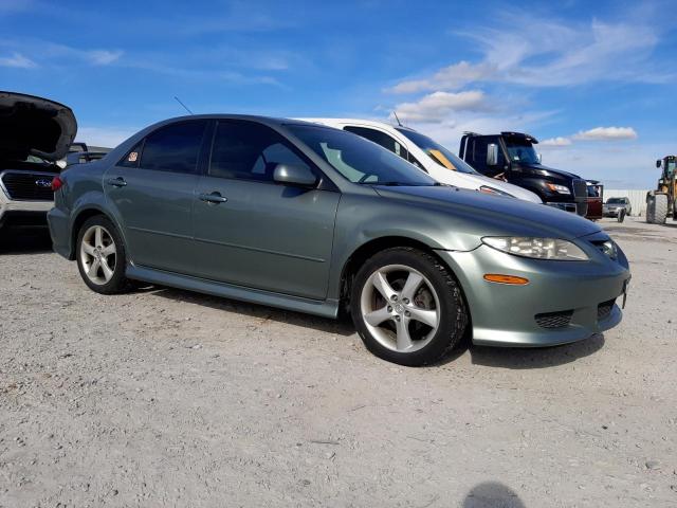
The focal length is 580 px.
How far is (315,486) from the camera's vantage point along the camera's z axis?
2117mm

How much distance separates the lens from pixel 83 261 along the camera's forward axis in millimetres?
5082

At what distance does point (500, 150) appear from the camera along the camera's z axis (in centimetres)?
1120

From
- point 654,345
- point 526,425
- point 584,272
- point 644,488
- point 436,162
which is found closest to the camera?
point 644,488

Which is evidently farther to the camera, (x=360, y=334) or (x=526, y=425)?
(x=360, y=334)

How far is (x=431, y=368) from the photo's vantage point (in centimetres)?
338

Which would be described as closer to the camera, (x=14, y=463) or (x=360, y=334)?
(x=14, y=463)

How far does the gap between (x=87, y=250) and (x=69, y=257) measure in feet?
0.97

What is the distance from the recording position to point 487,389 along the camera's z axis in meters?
3.10

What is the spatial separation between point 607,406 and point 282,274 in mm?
2062

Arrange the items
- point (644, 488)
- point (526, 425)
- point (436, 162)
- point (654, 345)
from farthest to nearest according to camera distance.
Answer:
point (436, 162) → point (654, 345) → point (526, 425) → point (644, 488)

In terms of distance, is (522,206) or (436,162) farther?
(436,162)

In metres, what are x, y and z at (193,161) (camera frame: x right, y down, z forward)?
(-1.12, -0.71, 4.44)

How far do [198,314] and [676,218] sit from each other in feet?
73.8

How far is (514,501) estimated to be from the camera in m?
2.05

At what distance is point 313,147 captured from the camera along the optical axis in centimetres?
401

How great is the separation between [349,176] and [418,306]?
1.04 meters

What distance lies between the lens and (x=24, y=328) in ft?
12.8

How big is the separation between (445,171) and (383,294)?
3956mm

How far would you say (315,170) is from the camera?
3814 millimetres

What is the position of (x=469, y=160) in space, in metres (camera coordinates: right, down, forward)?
(2.65, -1.90, 11.69)

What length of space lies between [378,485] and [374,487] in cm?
2

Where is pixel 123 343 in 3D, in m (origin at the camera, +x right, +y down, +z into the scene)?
(-1.37, 0.57, 3.68)
